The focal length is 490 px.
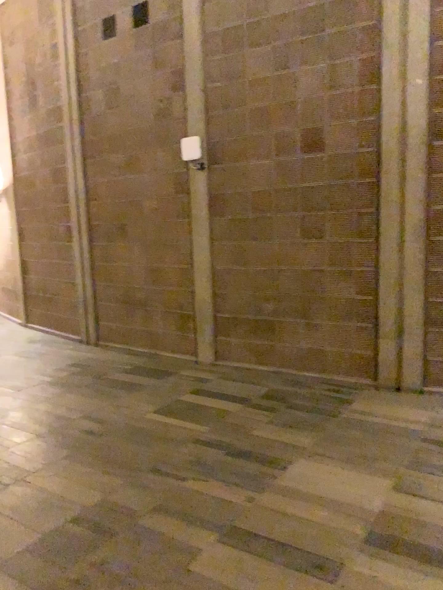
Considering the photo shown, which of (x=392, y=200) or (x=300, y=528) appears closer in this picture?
(x=300, y=528)

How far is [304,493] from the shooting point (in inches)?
107

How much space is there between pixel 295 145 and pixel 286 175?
0.28m

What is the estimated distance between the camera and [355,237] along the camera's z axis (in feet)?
14.1

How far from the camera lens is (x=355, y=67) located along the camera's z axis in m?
4.12

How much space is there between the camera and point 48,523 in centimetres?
253

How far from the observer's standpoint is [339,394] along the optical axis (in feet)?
13.9

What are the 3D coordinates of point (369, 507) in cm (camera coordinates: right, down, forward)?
(77, 114, 255)

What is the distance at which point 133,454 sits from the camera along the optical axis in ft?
10.7

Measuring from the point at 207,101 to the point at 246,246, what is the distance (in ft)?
4.88

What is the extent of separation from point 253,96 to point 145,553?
152 inches

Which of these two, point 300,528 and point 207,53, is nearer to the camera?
point 300,528

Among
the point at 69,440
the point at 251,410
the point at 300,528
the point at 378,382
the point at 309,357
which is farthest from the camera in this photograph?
the point at 309,357

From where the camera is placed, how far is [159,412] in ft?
13.0

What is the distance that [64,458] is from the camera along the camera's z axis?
3.22m

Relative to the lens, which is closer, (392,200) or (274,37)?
(392,200)

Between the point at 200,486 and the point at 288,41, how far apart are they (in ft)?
12.3

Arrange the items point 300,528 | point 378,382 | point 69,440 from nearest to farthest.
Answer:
point 300,528 < point 69,440 < point 378,382

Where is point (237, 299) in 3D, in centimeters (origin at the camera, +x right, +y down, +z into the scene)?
(17, 11, 499)

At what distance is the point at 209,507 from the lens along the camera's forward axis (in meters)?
2.62

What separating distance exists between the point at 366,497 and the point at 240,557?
2.72ft

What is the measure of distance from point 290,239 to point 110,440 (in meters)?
2.39

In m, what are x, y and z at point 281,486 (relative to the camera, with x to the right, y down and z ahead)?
(0.35, 1.13, 2.80)
